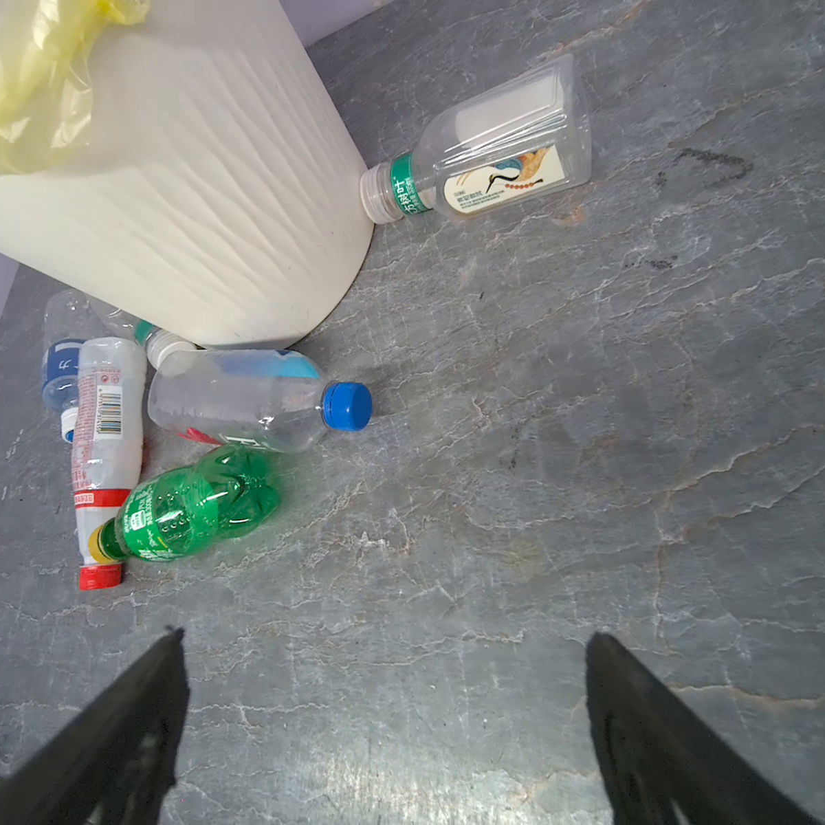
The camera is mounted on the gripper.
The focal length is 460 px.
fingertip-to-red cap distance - 38.4 centimetres
